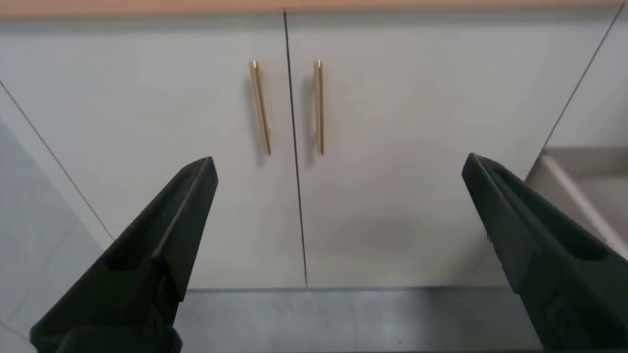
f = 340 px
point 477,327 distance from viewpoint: 847 millimeters
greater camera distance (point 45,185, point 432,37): point 45,185
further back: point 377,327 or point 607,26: point 377,327
